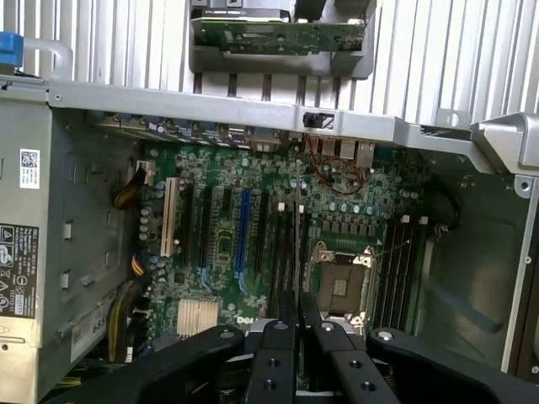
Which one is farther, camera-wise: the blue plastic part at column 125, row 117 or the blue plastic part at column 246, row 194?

blue plastic part at column 246, row 194

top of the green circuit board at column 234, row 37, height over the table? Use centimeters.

7.9

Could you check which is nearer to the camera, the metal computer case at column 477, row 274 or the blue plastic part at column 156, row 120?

blue plastic part

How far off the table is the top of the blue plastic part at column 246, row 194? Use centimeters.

1.7

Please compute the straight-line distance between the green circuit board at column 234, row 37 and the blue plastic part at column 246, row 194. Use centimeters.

15.6

